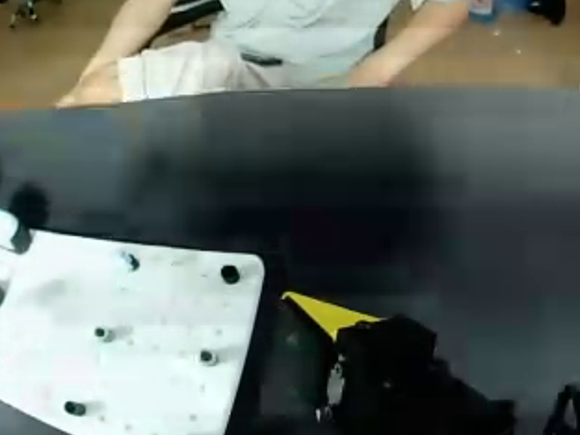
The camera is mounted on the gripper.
| viewer distance to the spot at (454,99) | 0.35 metres. |
| the spot at (465,41) to the spot at (374,214) dist | 1.68 metres. |
| distance from camera to the spot at (465,41) | 1.58 metres. |
